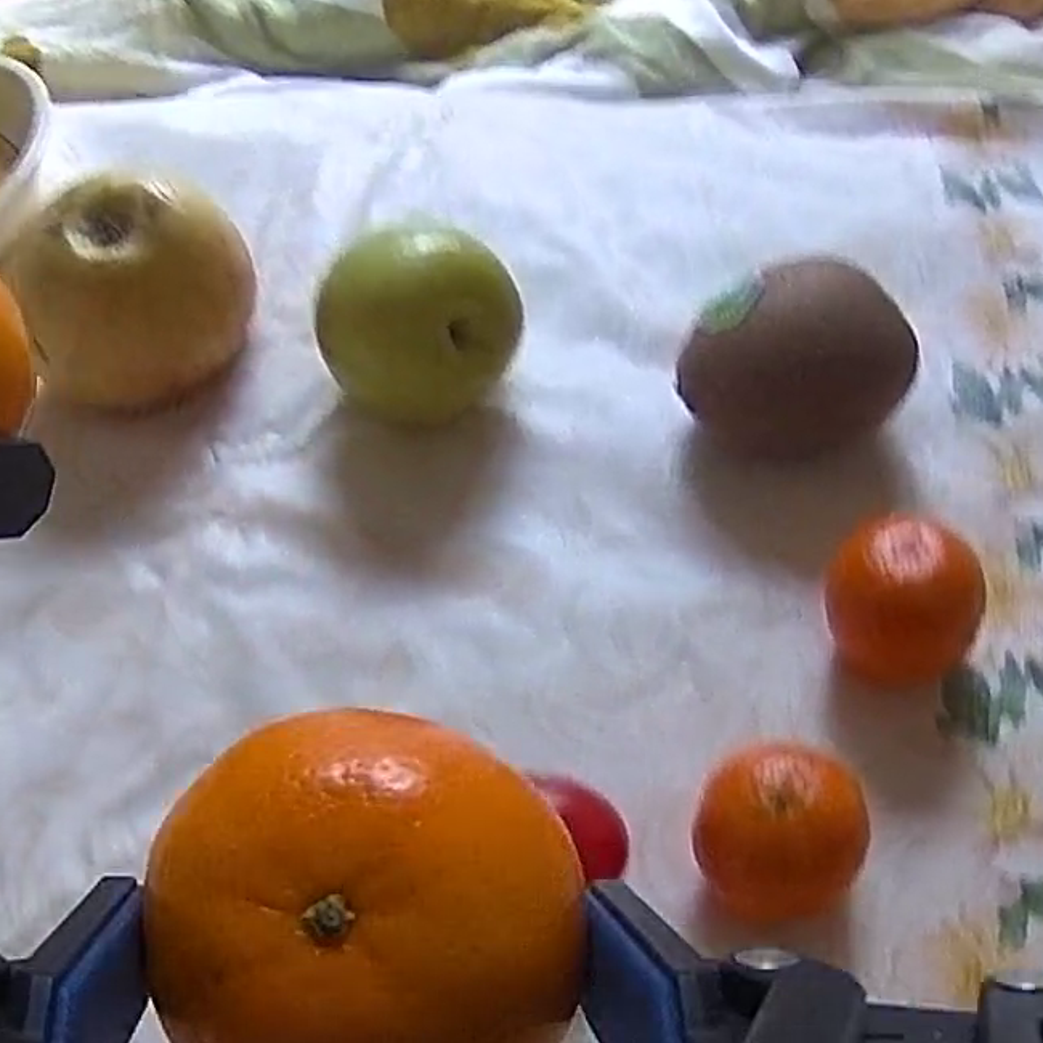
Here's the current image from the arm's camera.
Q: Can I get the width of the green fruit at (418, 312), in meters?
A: About 0.052 m.
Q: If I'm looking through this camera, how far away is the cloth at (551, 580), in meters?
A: About 0.283 m.
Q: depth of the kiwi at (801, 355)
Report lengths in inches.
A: About 10.5 in.
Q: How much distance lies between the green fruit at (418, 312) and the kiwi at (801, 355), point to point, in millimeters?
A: About 94 mm.
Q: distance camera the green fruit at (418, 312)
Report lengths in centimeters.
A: About 28.7 cm.
